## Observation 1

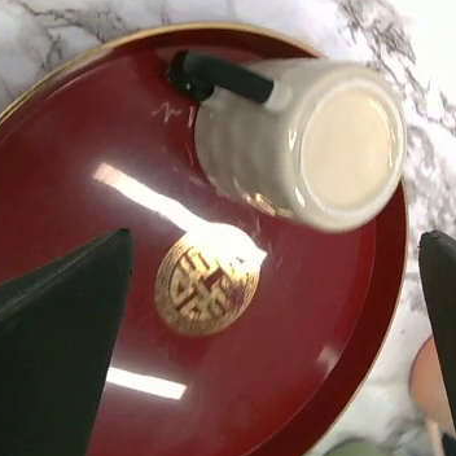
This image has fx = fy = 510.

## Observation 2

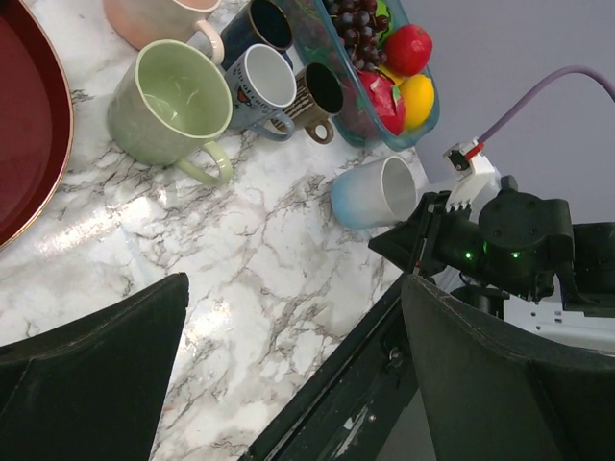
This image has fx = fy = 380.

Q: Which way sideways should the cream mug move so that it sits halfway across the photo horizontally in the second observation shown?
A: right
